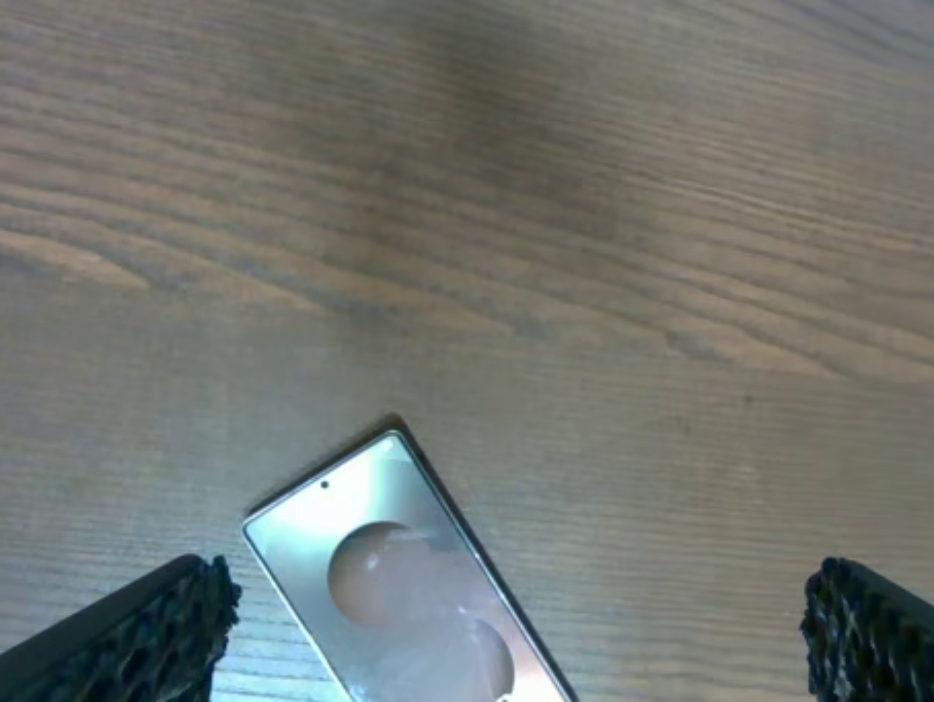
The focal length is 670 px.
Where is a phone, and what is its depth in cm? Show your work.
Pixel: (363, 544)
Endpoints: (331, 670), (492, 569)
Size in pixels = sqrt((492 - 331)^2 + (670 - 569)^2) = 190 px
Actual size: about 8.0 cm
Distance = focal length * actual size / size in pixels = 670 * 8.0 / 190 = 28.2 cm
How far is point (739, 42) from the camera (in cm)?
36.7
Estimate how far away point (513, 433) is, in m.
0.314
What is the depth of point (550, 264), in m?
0.327
